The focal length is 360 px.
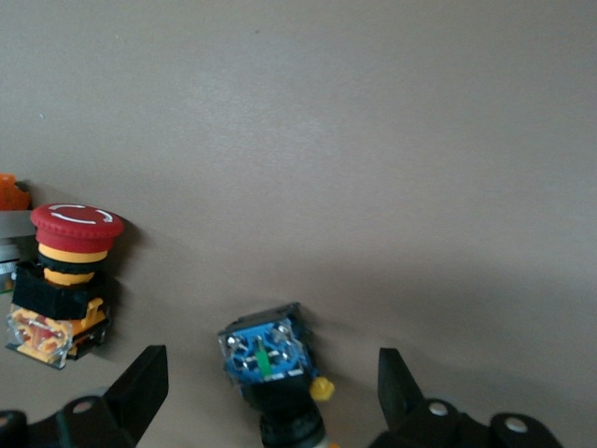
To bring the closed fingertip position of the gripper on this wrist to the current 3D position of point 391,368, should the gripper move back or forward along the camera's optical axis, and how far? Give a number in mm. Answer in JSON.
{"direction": "back", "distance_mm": 34}

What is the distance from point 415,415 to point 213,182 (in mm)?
131

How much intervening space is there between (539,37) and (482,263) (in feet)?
0.32

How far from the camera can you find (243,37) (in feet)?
0.56

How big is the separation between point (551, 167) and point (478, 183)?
30 millimetres

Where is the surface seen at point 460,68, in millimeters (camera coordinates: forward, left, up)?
(156, -70, 68)

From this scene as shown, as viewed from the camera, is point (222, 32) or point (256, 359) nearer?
point (256, 359)

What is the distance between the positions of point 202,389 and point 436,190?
0.499 ft

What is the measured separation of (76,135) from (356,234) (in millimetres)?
156

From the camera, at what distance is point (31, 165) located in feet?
0.64

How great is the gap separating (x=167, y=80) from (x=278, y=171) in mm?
73

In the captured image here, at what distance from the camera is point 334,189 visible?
0.17 metres

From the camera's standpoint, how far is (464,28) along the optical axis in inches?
6.11

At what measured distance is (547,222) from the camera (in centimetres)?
15.4

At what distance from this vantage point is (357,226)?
16.8 centimetres

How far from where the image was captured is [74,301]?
0.17 metres

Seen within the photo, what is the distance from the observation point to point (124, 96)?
18.4 centimetres

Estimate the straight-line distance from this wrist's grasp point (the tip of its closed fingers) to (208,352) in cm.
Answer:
4.2

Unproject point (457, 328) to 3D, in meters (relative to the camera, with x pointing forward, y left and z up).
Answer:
(0.163, -0.071, -0.047)

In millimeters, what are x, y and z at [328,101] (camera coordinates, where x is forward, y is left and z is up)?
(167, -13, 57)

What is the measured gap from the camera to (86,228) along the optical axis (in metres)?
0.16

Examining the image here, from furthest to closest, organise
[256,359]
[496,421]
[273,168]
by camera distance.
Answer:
1. [273,168]
2. [256,359]
3. [496,421]

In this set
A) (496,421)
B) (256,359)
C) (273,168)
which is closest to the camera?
(496,421)

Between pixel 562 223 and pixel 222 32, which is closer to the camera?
pixel 562 223

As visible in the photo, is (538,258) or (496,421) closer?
(496,421)

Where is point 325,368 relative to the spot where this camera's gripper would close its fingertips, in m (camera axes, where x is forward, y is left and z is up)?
(0.011, -0.023, -0.010)

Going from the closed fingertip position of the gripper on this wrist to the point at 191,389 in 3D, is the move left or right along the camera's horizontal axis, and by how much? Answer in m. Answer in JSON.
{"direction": "left", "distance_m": 0.046}
